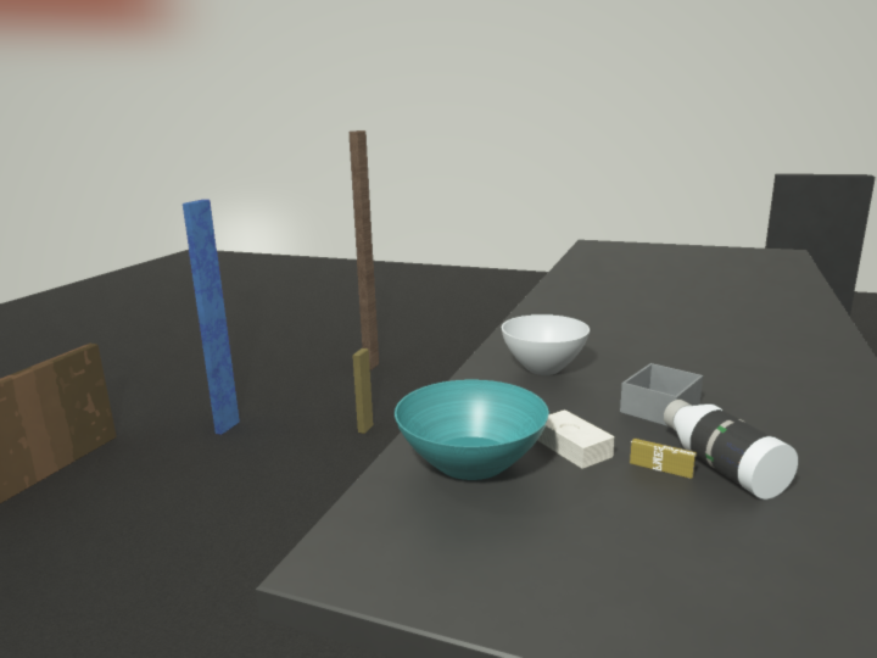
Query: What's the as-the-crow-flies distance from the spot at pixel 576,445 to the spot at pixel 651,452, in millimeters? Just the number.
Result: 69
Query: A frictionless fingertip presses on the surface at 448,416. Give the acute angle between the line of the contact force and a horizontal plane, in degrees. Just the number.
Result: 38
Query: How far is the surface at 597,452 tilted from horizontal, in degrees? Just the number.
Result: 90
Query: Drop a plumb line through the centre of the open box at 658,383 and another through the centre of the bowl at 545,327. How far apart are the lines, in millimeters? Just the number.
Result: 167
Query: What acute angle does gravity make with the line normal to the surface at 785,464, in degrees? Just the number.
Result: 90
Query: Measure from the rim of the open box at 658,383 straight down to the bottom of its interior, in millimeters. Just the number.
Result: 33
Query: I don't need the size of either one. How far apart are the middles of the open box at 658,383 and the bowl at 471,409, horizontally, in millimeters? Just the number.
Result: 245
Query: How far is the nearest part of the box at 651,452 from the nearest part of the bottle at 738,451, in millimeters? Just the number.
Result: 10
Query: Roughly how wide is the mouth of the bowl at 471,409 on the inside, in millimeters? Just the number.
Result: 142
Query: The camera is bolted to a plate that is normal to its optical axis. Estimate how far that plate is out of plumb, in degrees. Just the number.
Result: 19
